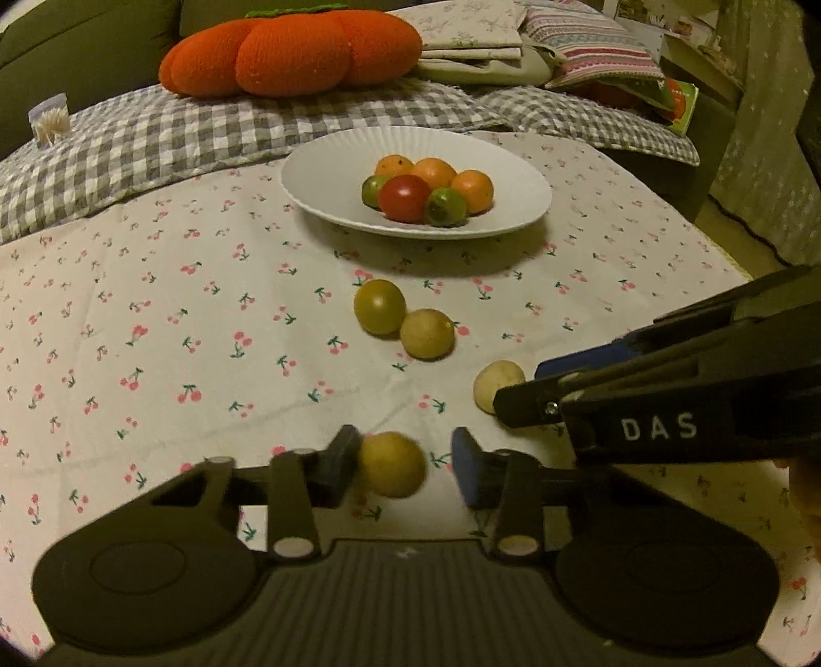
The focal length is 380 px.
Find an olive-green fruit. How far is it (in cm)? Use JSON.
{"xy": [380, 309], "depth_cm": 19.7}
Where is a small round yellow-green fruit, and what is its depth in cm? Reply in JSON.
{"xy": [391, 462], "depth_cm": 14.2}
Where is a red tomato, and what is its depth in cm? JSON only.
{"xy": [403, 197], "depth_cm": 25.1}
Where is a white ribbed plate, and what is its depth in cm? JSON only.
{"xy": [323, 174], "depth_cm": 28.4}
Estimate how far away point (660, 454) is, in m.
0.07
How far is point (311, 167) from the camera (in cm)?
28.2
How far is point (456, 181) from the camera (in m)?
0.26
